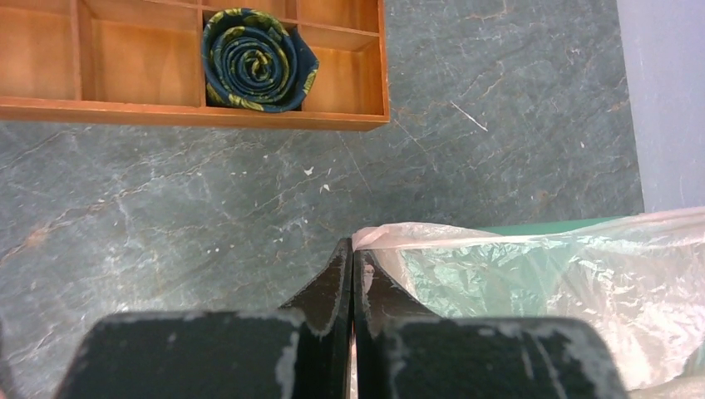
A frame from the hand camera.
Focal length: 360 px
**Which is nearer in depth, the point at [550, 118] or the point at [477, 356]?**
The point at [477, 356].

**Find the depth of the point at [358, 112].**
39.1 centimetres.

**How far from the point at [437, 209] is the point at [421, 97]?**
13.7 centimetres.

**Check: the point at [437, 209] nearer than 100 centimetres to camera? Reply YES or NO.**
YES.

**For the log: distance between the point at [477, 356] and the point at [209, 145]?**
34.4 centimetres.

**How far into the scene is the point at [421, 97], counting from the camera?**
43.6 centimetres.

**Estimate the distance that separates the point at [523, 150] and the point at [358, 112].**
26.2 centimetres.

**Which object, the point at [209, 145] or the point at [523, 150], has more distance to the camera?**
The point at [523, 150].

